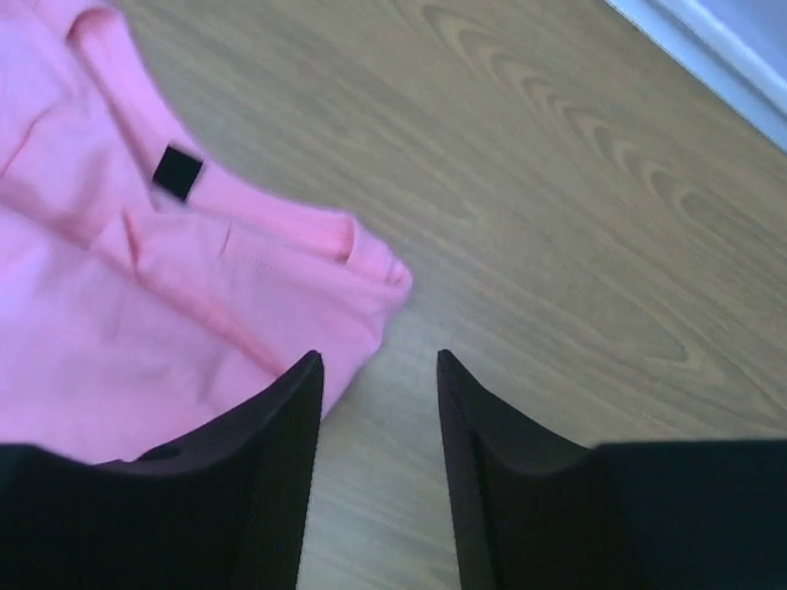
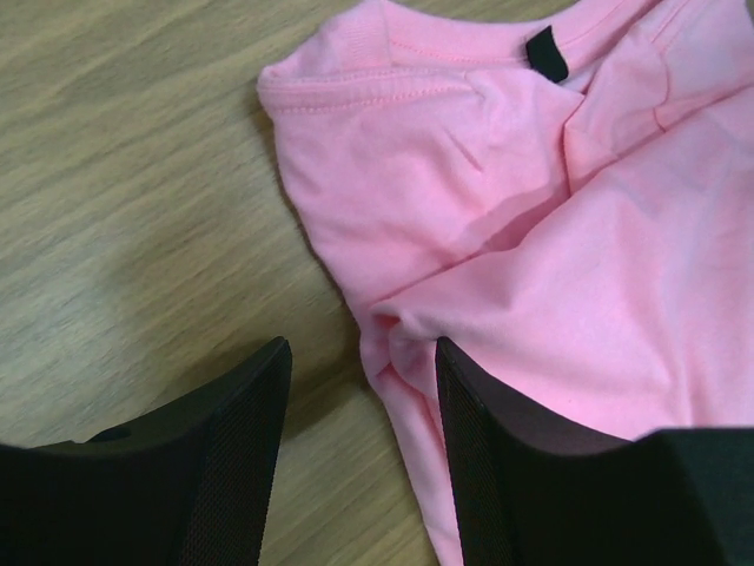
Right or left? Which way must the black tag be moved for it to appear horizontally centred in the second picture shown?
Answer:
left
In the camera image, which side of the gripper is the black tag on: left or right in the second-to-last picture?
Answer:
left
